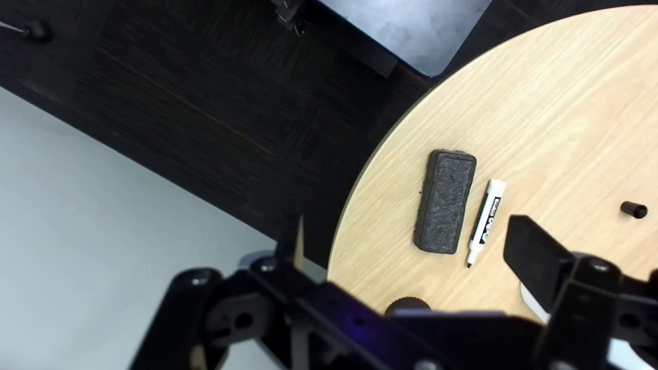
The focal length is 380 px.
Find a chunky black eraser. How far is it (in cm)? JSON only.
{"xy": [451, 165], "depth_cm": 43.9}
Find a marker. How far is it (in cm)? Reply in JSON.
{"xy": [496, 185], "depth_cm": 46.0}
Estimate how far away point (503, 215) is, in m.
0.483
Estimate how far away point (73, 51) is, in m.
1.115
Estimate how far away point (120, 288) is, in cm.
64.3
